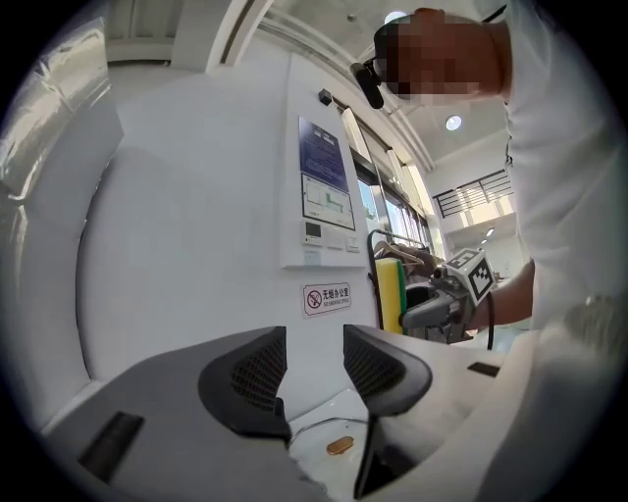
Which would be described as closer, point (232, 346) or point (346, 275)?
point (232, 346)

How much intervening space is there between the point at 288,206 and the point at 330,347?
1.866 feet

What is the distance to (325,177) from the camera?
671mm

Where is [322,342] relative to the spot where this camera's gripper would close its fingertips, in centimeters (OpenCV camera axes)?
(2.2, 29.6, 40.5)

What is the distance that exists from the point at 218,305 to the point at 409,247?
92.6cm

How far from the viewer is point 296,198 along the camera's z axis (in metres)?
0.541

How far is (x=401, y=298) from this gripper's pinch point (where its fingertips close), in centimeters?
14.8

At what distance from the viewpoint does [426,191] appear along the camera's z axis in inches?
134.65

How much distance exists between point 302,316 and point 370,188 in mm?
1891

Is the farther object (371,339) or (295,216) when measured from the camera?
(295,216)

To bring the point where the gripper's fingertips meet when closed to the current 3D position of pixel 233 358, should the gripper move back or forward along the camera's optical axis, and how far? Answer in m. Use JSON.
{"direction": "back", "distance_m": 0.054}

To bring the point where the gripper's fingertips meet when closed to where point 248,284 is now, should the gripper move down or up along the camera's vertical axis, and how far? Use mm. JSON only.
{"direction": "down", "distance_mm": 45}

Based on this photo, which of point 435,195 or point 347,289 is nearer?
point 347,289

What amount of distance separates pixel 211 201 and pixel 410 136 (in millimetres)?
5222

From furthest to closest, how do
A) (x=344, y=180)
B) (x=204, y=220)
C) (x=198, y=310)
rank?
(x=344, y=180)
(x=204, y=220)
(x=198, y=310)

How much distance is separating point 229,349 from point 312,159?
2.544 ft

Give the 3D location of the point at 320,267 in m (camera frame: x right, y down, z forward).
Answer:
(0.022, 0.057, 0.546)

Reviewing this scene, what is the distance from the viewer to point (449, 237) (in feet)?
12.559

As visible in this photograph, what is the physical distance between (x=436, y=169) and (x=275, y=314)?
659.6 cm

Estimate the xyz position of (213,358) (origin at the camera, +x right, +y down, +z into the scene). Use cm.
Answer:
(-4.7, 5.0, 5.2)

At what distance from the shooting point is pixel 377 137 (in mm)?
3091

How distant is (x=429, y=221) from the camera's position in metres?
3.312

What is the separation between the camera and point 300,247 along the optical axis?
0.502 meters

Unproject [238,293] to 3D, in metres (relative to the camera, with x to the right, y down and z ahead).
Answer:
(-0.219, 0.121, 0.393)

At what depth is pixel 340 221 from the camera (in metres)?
0.659

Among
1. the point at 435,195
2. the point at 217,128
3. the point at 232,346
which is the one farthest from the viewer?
the point at 435,195

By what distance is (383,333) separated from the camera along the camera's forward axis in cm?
7.6
